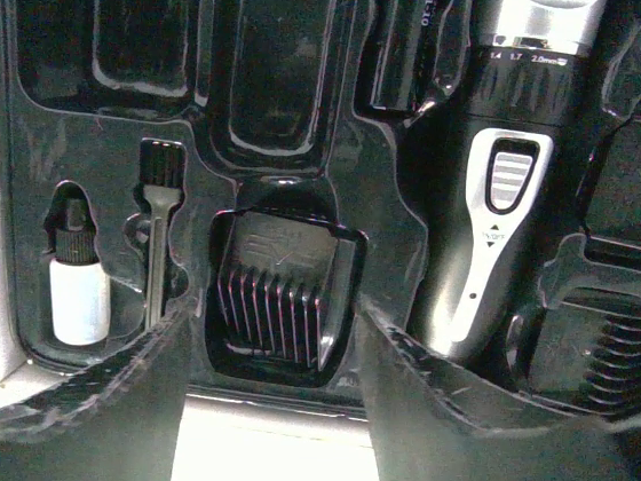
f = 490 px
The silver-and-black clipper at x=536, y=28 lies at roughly six inches from the camera.
